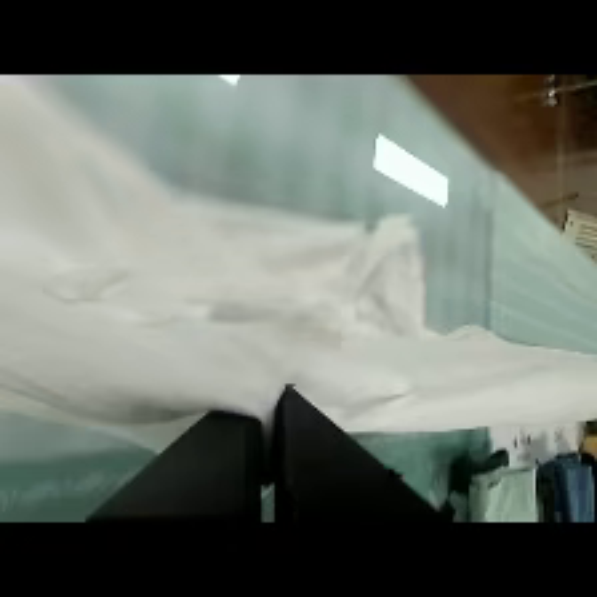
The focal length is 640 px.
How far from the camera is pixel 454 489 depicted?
31.62 inches

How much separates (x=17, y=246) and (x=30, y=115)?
78mm

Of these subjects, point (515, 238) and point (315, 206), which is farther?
point (515, 238)

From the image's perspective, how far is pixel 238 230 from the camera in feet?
1.668

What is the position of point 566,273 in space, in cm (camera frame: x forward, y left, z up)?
(128.1, -57.6, 7.2)

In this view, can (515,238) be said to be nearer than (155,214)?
No

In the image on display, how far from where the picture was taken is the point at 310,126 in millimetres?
593

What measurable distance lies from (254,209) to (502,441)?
0.601 metres

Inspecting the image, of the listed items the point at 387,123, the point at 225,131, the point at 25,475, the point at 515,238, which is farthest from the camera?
the point at 515,238

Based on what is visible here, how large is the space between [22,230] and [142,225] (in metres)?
0.088

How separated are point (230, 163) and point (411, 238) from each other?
1.028 feet

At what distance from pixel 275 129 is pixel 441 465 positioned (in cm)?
46.0

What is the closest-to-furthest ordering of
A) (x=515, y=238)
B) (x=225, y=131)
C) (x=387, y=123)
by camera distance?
(x=225, y=131), (x=387, y=123), (x=515, y=238)

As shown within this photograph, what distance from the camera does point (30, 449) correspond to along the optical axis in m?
0.364

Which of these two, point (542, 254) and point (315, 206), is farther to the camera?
point (542, 254)

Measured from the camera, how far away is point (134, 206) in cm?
43.0

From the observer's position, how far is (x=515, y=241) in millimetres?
1049

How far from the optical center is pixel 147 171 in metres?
0.441

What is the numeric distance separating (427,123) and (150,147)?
18.62 inches

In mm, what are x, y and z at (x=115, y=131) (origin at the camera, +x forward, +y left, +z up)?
(417, 106, 115)

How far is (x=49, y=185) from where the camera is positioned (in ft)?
1.250

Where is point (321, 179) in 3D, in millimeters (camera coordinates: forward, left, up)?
(610, -41, 123)

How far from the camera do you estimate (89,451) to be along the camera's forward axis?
39.4cm
